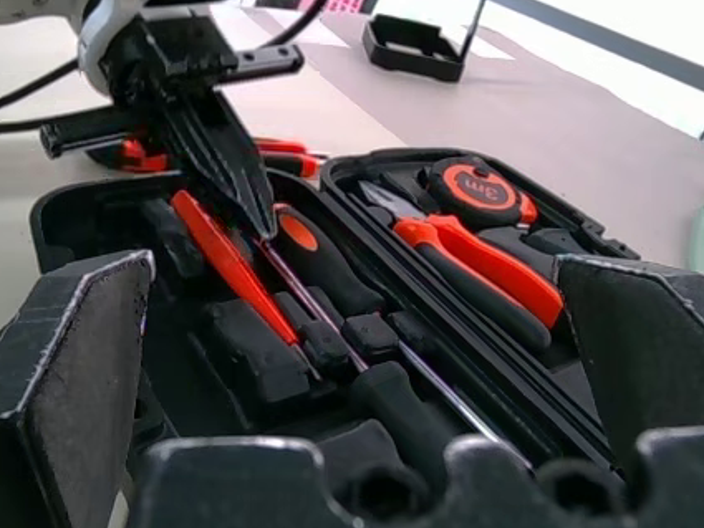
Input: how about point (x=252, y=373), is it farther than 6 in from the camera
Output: yes
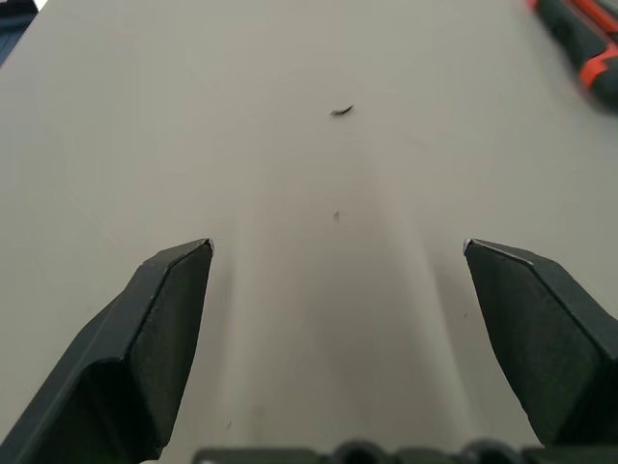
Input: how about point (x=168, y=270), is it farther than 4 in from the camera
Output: no
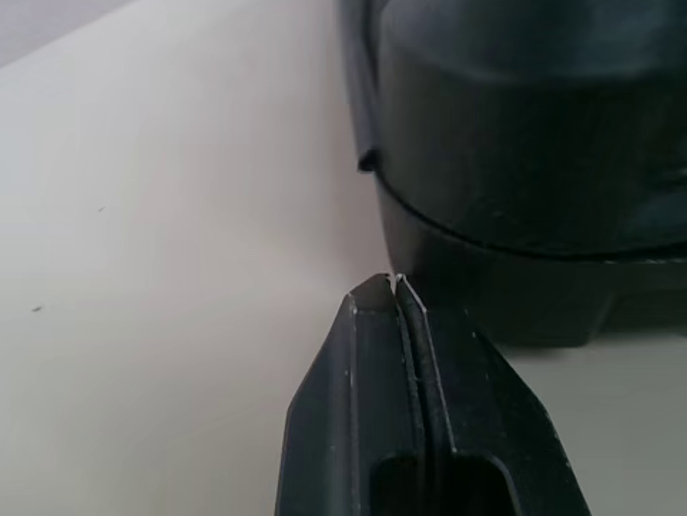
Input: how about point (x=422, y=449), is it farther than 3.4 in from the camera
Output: no
